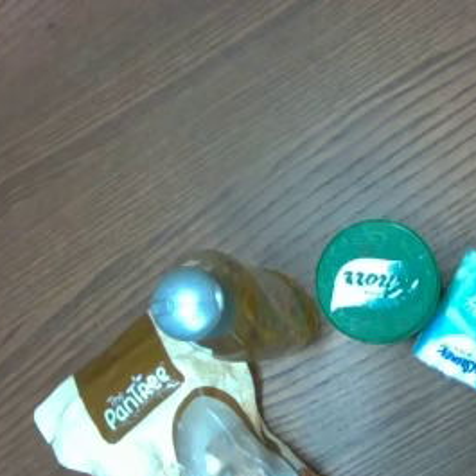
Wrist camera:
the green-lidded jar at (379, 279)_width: 2.5 inches.
